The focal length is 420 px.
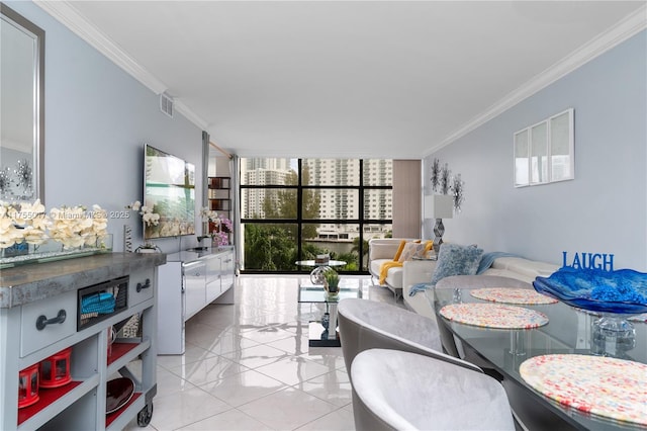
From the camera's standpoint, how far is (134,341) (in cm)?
227

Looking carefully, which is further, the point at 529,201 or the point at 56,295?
the point at 529,201

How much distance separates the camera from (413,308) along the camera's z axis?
15.1ft

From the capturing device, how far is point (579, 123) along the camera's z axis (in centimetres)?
331

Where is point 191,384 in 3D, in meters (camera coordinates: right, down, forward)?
(-0.90, 1.16, 2.84)

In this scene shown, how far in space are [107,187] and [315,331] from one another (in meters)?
2.26

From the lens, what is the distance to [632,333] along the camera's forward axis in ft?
4.74

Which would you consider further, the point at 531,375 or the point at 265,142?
the point at 265,142

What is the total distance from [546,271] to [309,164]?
597 cm

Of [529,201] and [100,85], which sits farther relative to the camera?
[529,201]

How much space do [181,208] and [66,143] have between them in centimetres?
191

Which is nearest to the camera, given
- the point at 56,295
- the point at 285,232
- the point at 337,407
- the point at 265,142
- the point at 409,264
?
the point at 56,295

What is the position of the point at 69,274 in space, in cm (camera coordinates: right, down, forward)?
(-94, 22, 154)

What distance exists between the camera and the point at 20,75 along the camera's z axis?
7.35 ft

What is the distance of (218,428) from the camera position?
225 centimetres

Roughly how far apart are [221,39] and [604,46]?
274 centimetres

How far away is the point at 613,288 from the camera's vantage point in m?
1.40

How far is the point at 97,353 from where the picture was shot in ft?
5.89

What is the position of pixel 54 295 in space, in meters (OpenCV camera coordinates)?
(-0.95, 0.28, 1.47)

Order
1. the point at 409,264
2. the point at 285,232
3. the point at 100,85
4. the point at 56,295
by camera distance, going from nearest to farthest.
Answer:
1. the point at 56,295
2. the point at 100,85
3. the point at 409,264
4. the point at 285,232

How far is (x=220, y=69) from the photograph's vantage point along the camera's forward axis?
3625 mm

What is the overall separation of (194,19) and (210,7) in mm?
209

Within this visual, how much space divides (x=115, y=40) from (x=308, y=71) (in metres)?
1.52
